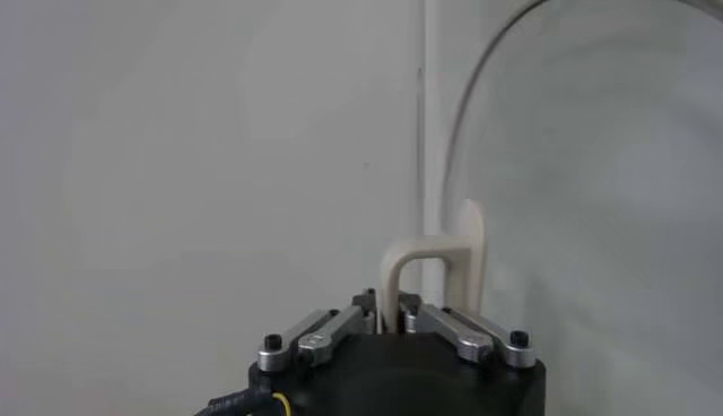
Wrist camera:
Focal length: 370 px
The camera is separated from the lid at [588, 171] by 17.0 centimeters.
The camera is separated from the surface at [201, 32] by 41.3 centimeters.
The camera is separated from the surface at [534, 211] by 21.6 centimeters.
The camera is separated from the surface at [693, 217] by 12.3 centimeters.
